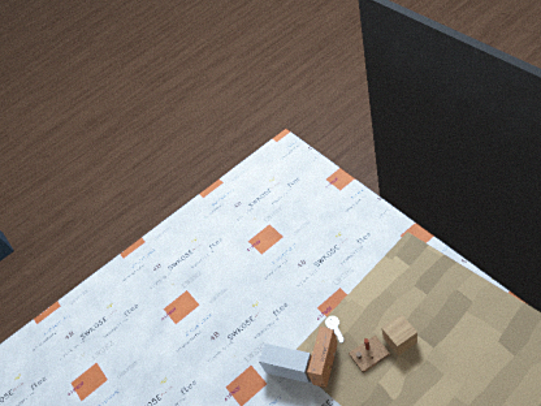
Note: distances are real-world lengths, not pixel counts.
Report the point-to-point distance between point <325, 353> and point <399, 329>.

142 millimetres

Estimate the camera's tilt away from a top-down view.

40°

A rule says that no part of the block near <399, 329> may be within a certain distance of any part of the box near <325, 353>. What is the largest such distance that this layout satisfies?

86 millimetres

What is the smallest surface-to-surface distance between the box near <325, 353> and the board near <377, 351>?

26 millimetres

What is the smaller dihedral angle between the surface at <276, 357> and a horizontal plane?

1°

